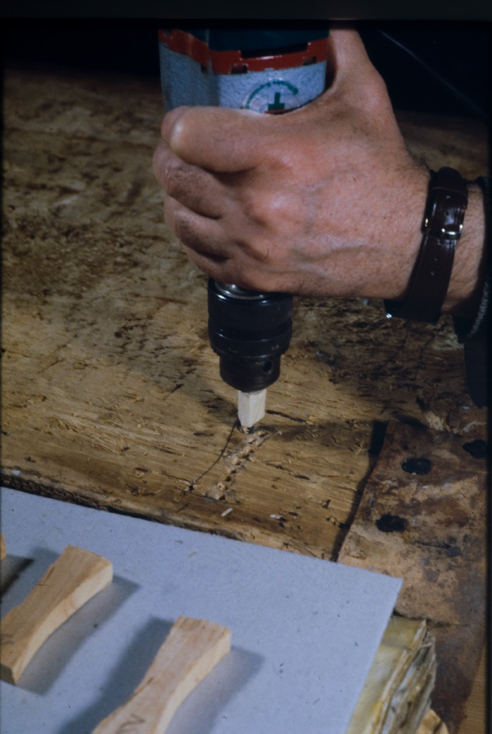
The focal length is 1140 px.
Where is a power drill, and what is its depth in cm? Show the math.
Location: (257, 90)
Endpoints: (241, 30), (251, 431)
Size in the image = √((251 - 241)² + (431 - 30)²) = 401 px
Actual size ≈ 16.2 cm
Depth = focal length · actual size / size in the image = 1140 · 16.2 / 401 = 46.1 cm
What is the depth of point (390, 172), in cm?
50.1
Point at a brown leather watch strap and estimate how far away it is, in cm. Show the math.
Location: (435, 248)
Endpoints: (416, 319), (456, 171)
Size in the image = √((456 - 416)² + (319 - 171)²) = 153 px
Actual size ≈ 6.8 cm
Depth = focal length · actual size / size in the image = 1140 · 6.8 / 153 = 50.7 cm
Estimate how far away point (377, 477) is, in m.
0.501
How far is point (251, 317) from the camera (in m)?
0.483
